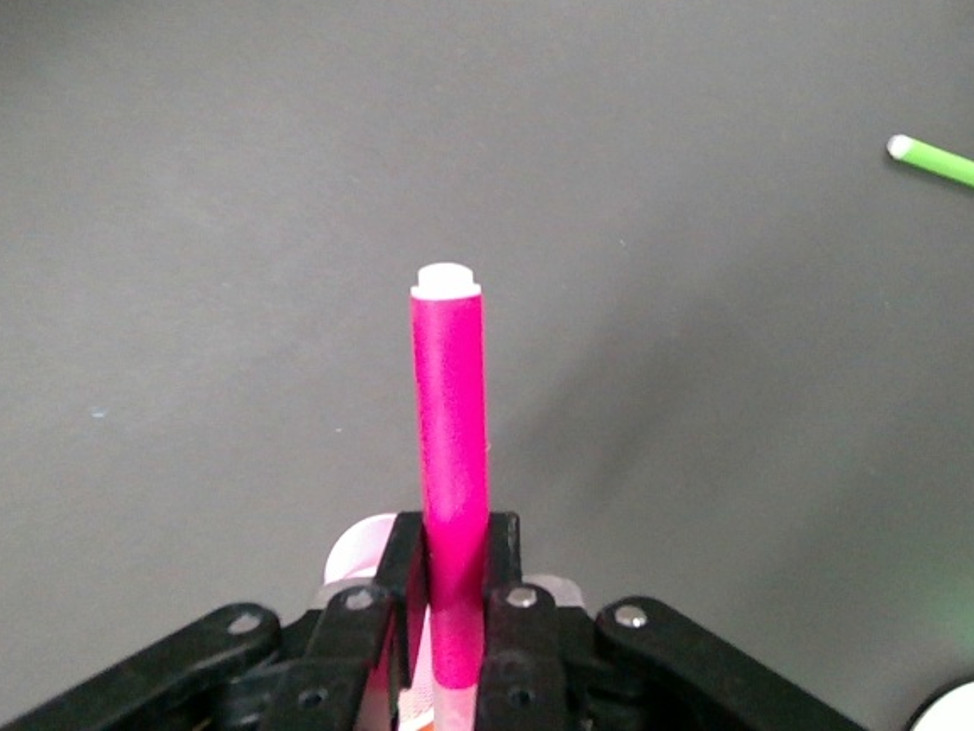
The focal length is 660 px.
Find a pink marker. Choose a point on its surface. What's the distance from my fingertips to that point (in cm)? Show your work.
Where the fingertips would meet: at (458, 580), depth ≈ 16.4 cm
Pink marker: at (451, 426), depth ≈ 13.6 cm
Forward = object depth - fingertip depth = 13.6 - 16.4 = -2.8 cm
Right of the fingertips ≈ 0.0 cm
Down from the fingertips ≈ -4.3 cm
Distance = sqrt(forward^2 + right^2 + down^2) = sqrt((-2.8)^2 + 0.0^2 + (-4.3)^2) = 5.1 cm
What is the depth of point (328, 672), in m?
0.091
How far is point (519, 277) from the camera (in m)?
0.431
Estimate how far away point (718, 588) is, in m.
0.462
